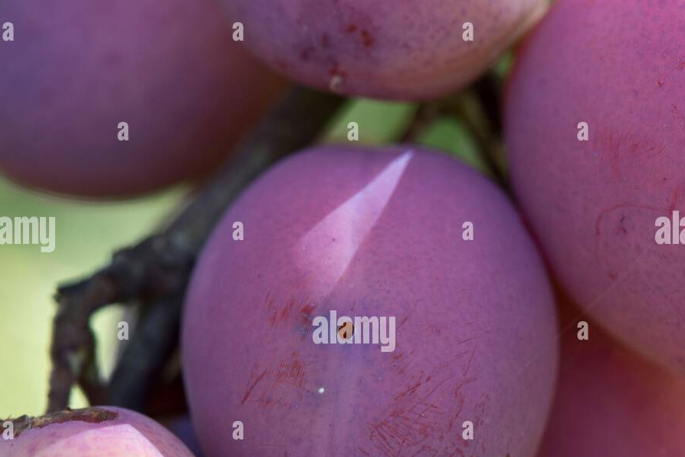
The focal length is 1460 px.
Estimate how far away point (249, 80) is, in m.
0.19
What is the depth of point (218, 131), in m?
0.19
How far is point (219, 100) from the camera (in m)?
0.19
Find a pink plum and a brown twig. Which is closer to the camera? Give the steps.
Pink plum: at (381, 399), depth ≈ 14.4 cm
Brown twig: at (165, 266), depth ≈ 17.1 cm
Compare the depths: 14.4 < 17.1
Closer: pink plum
